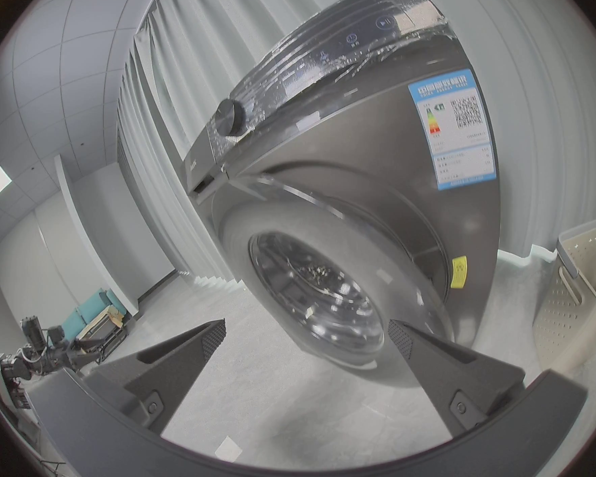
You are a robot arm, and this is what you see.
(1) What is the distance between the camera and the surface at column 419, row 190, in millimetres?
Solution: 167 mm.
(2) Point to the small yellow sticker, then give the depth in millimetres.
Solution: column 459, row 271, 181 mm
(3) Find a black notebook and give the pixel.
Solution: Can't see any black notebook.
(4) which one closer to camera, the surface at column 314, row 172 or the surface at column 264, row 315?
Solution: The surface at column 314, row 172.
